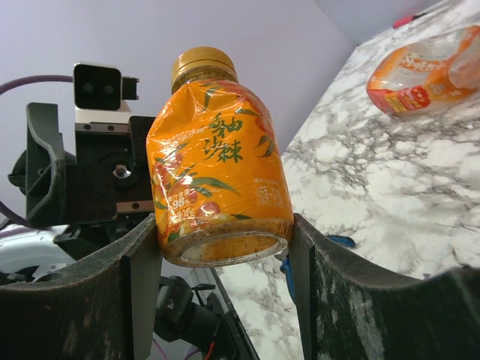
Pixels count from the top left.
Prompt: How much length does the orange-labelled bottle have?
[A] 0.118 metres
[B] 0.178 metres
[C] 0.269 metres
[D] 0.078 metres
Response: [A] 0.118 metres

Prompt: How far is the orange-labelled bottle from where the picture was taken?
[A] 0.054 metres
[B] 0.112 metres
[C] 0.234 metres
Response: [B] 0.112 metres

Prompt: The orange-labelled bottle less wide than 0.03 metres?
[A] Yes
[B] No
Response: [B] No

